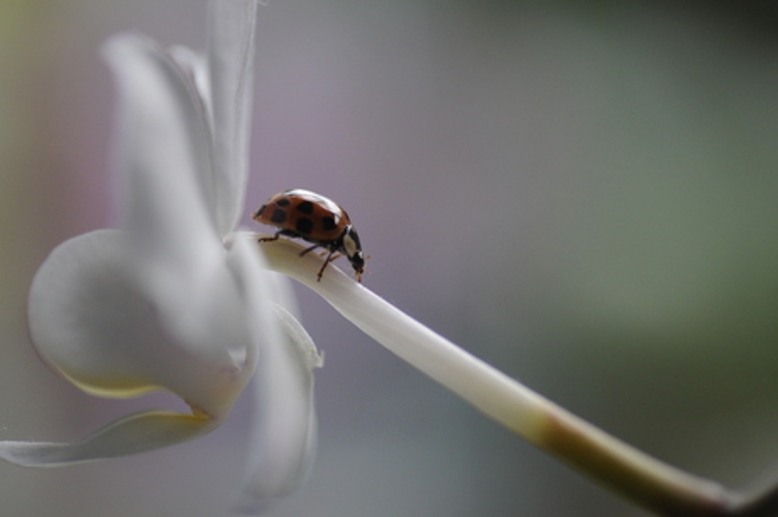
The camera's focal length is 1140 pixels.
| depth to the white petal at [278, 394] | 66 mm |
| depth to pixel [219, 152] | 70 mm |
| depth to pixel [234, 7] | 70 mm |
| depth to pixel [43, 303] | 69 mm |
